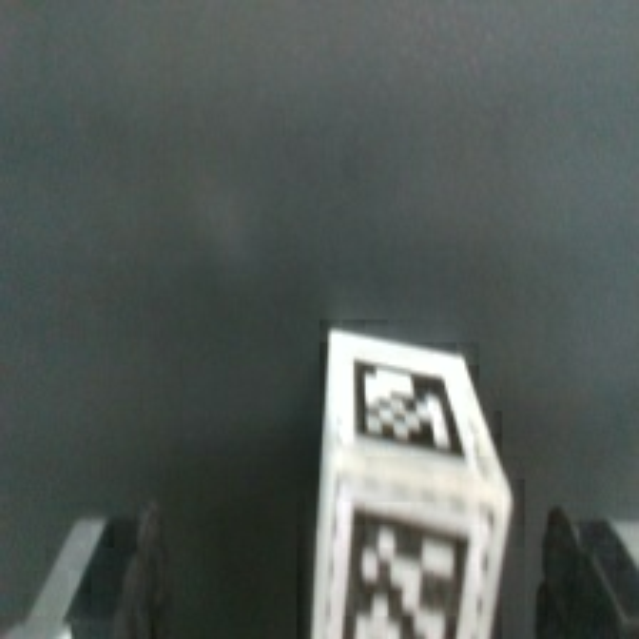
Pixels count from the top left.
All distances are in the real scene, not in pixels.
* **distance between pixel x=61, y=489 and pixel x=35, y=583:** 0.02 m
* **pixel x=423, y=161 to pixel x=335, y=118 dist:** 0.02 m
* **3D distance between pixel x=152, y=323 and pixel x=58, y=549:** 0.04 m
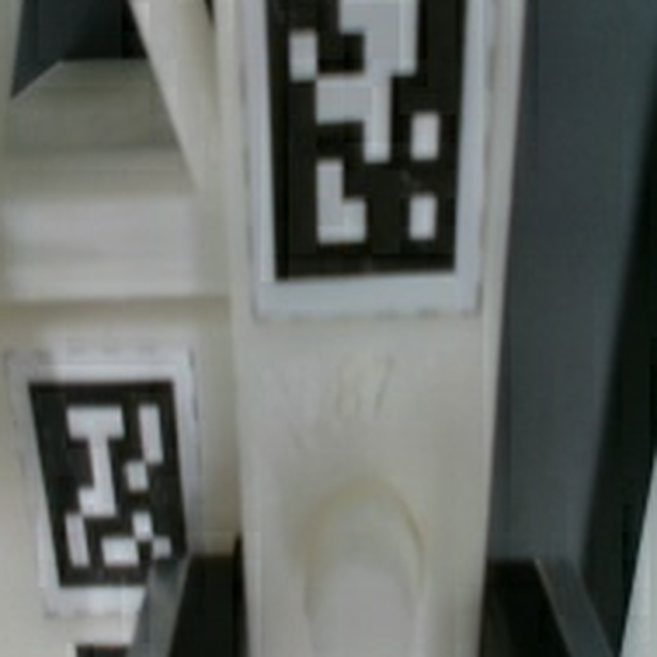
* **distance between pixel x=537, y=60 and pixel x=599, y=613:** 0.12 m
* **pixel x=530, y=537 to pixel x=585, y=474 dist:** 0.02 m
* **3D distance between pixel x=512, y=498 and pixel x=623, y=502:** 0.04 m
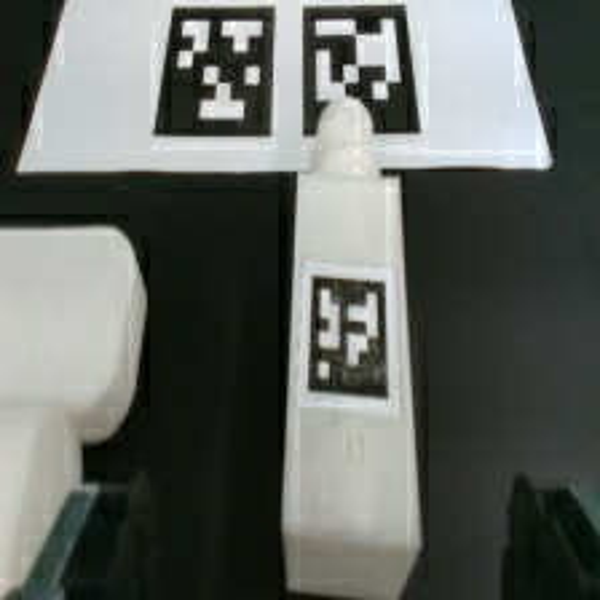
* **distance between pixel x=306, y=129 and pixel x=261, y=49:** 0.04 m
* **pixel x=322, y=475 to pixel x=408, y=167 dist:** 0.09 m
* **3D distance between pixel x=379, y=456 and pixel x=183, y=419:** 0.07 m
